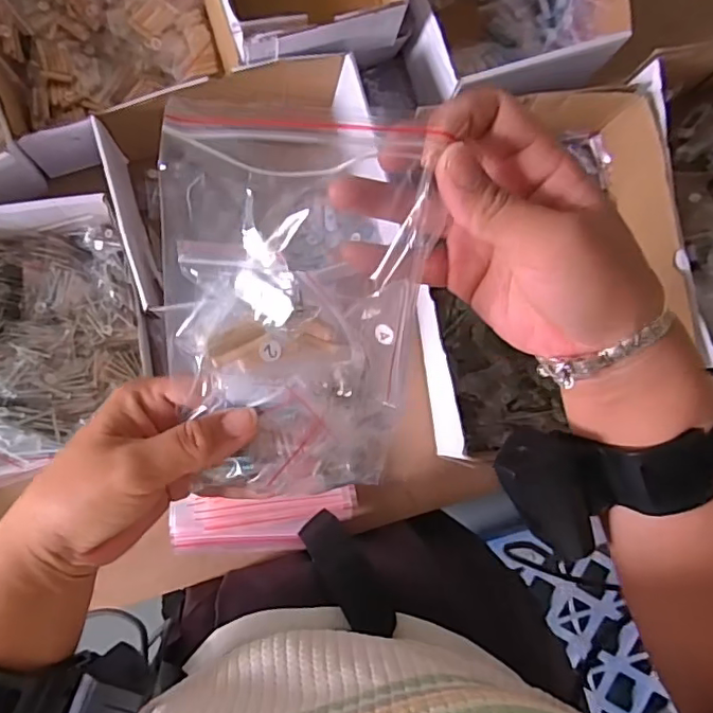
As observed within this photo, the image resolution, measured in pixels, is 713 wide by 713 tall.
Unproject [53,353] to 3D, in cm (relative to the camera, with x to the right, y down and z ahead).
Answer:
(-26.3, -0.1, 48.7)

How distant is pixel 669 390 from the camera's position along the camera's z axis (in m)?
0.274

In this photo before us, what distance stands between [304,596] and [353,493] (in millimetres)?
196

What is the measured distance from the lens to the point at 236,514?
0.531m

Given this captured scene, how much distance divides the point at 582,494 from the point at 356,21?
410mm

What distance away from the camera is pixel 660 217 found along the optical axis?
560mm

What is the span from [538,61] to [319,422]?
1.375 feet

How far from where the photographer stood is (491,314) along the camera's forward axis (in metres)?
0.300

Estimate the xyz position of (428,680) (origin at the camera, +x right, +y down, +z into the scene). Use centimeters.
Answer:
(2.8, 13.4, 24.3)

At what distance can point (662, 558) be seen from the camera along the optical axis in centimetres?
29.7

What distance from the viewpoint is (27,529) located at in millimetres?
257

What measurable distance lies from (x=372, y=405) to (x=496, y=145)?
0.449ft

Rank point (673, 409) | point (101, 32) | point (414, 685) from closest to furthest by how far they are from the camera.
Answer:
point (414, 685), point (673, 409), point (101, 32)

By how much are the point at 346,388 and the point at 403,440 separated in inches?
12.34

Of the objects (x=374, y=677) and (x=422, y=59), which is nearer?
(x=374, y=677)

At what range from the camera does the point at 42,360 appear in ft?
1.581

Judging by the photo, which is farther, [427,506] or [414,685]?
[427,506]

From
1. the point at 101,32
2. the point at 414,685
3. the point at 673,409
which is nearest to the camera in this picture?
the point at 414,685

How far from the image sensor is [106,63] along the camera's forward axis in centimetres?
56.7

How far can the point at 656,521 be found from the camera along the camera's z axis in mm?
294

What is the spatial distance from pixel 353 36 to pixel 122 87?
9.02 inches

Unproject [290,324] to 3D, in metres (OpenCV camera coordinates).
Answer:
(-0.031, -0.013, 0.267)

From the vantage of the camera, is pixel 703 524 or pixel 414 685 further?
pixel 703 524
